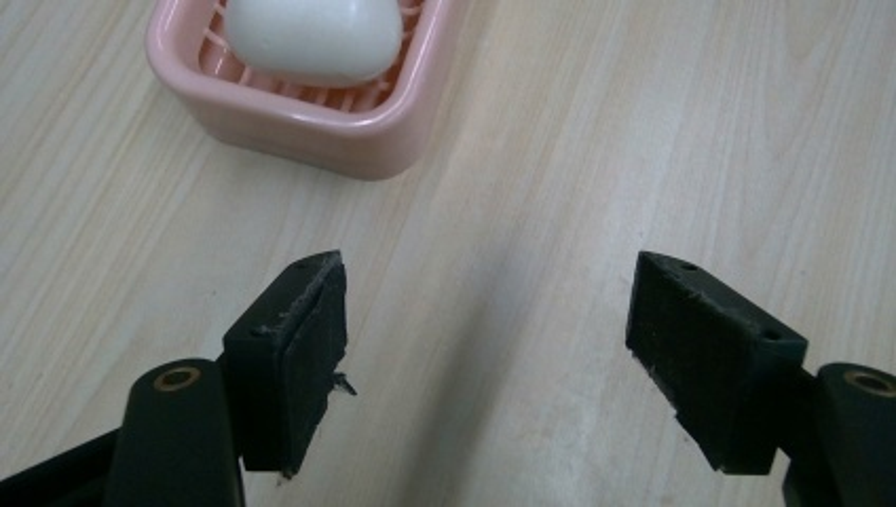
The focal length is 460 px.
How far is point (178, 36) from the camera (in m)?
0.138
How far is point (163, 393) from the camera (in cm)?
6.2
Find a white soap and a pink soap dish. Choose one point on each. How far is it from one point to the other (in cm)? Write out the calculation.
White soap: pixel (324, 43), depth ≈ 12.5 cm
Pink soap dish: pixel (353, 132), depth ≈ 13.2 cm
Difference in the image plane ≈ 2.3 cm
Depth difference = 13.2 - 12.5 = 0.7 cm
Total distance = sqrt(difference in the image plane^2 + depth difference^2) = sqrt(2.3^2 + 0.7^2) = 2.4 cm
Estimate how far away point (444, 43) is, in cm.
14.5
